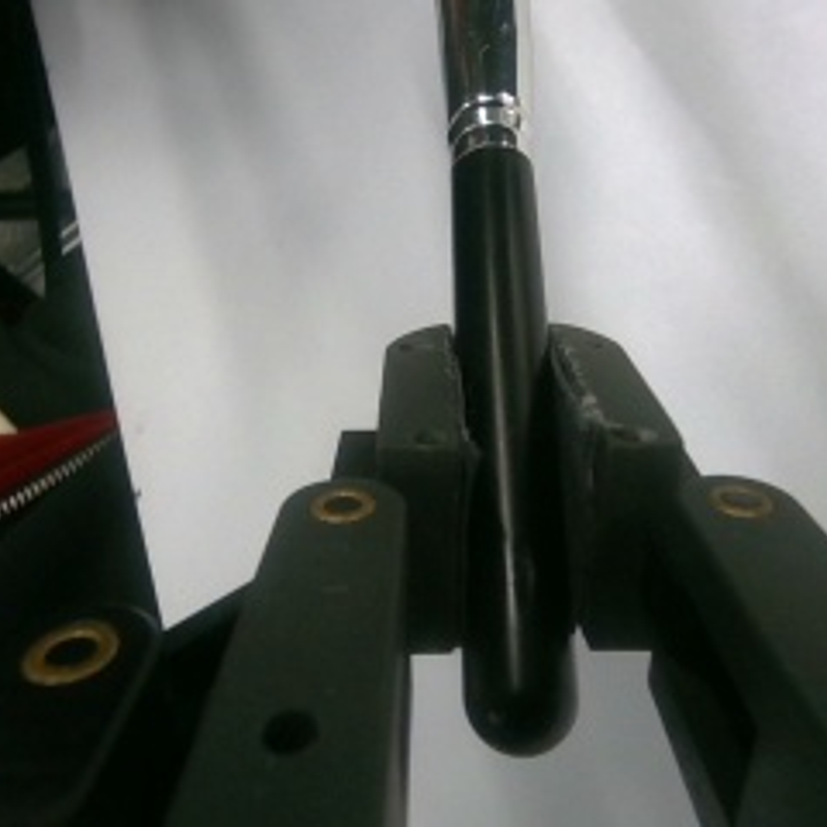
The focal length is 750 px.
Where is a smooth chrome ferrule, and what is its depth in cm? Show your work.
Location: (497, 87)
Opposite edges: (446, 79), (528, 79)
Span in pixels = 528 - 446 = 82 px
Real span ≈ 1.1 cm
Depth = focal length × real span / span in pixels = 750 × 1.1 / 82 = 10.1 cm
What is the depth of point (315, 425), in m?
0.192
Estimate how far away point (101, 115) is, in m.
0.278
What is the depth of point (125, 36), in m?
0.286
